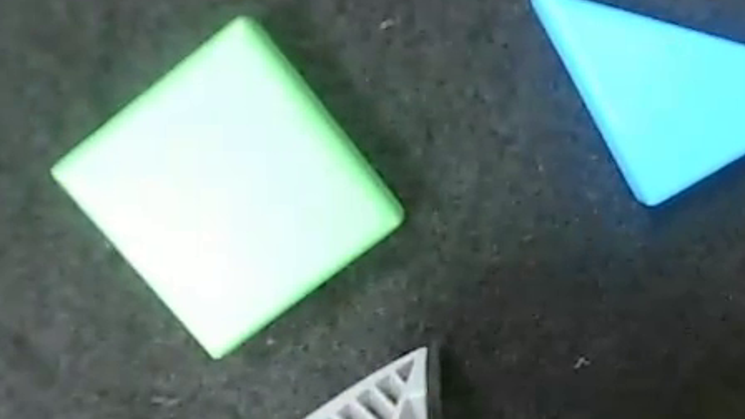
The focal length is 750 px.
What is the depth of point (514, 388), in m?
0.124
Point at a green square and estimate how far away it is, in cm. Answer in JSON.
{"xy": [228, 185], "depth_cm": 10.6}
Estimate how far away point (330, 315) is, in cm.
12.1
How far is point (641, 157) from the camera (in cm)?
10.7
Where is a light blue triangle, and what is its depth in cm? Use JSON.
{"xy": [684, 102], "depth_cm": 10.5}
